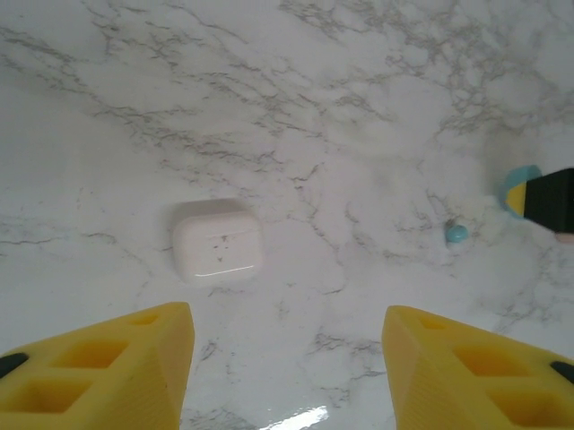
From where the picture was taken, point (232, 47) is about 26 cm away.
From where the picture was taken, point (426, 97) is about 36 cm away.
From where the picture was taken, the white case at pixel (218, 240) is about 22 cm away.
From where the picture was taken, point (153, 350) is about 7 cm away.
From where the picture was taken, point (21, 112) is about 20 cm away.
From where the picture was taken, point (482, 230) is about 37 cm away.
